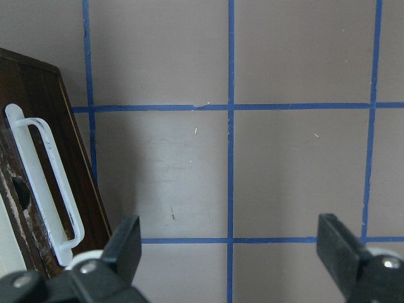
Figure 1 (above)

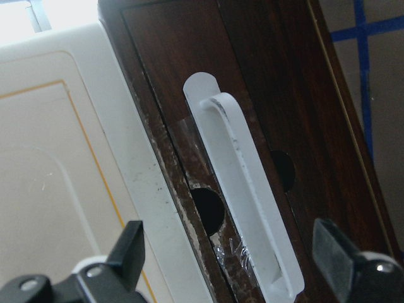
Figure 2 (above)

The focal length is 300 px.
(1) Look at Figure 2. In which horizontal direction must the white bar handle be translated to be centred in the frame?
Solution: Left.
